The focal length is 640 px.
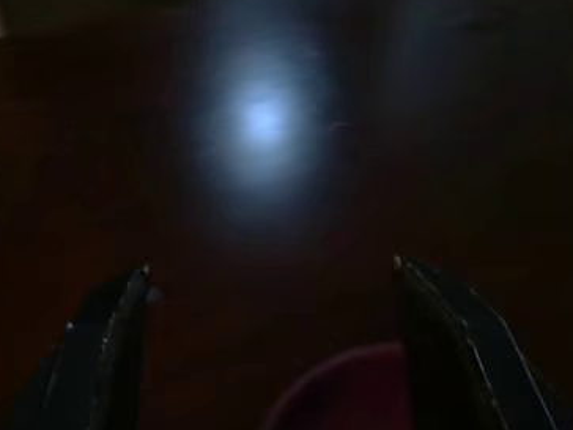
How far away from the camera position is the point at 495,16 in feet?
1.512

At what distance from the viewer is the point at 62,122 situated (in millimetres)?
358

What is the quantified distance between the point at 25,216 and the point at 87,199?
0.102 feet

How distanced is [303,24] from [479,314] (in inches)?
15.19

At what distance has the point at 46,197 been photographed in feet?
1.035

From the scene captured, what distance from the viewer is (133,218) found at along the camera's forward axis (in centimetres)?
31.0

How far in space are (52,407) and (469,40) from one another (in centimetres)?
42.1

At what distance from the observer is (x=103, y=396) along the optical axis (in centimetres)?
7.2

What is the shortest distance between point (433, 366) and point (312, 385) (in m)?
0.103

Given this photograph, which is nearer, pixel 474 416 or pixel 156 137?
pixel 474 416

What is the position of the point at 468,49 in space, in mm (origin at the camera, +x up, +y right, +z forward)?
(108, 118, 431)

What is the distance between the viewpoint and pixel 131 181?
32.8cm

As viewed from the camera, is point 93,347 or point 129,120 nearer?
point 93,347

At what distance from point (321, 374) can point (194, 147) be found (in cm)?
19.2

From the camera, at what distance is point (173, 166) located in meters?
0.339

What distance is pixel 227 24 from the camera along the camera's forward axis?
1.450 ft

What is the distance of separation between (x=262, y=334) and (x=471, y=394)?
0.630 feet

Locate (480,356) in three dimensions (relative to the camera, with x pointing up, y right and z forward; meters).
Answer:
(-0.017, 0.024, 0.081)

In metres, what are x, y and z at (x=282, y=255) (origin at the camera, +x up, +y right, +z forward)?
(-0.019, -0.002, 0.300)

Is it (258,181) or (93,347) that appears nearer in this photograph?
(93,347)

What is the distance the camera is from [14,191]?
31.7cm
